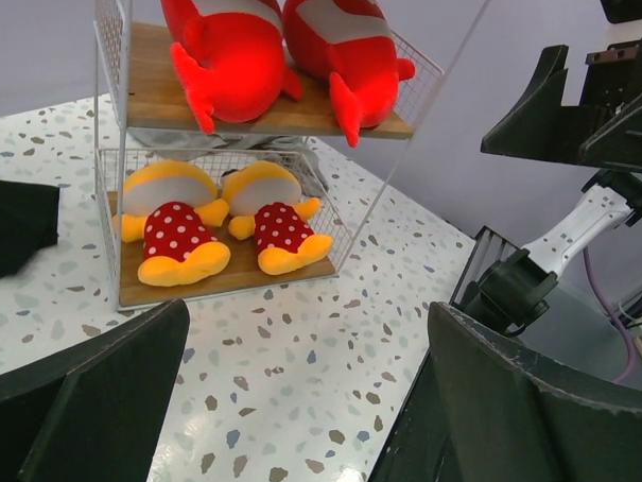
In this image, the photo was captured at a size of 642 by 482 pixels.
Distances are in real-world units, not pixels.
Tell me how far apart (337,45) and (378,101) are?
71mm

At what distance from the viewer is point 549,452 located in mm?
68

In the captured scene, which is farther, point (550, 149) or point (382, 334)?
point (382, 334)

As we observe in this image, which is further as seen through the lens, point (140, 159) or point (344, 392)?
point (140, 159)

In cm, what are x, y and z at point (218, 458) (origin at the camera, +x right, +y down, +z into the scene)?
(-9.9, 20.9, 39.8)

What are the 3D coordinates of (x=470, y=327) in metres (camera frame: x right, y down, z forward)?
(0.040, 0.023, 0.111)

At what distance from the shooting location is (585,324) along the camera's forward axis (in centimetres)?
74.9

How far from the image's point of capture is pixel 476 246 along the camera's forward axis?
0.81 m

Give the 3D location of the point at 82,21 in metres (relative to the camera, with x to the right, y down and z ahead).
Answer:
(-0.375, -0.345, 0.650)

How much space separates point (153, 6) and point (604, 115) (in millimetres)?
759

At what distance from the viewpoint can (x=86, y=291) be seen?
471 mm

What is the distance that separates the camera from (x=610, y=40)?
0.34 m

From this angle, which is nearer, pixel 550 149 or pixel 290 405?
pixel 550 149

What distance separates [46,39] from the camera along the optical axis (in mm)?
622

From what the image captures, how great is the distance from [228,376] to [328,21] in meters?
0.39

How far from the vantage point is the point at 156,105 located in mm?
333

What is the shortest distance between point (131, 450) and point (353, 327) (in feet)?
1.56

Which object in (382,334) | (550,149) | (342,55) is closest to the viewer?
(550,149)

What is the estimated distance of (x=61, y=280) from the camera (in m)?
0.47

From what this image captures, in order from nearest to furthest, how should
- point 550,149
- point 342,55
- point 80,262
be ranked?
point 550,149
point 342,55
point 80,262

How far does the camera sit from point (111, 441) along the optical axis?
0.10 metres

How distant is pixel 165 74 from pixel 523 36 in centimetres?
58.9

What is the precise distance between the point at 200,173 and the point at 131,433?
0.45m
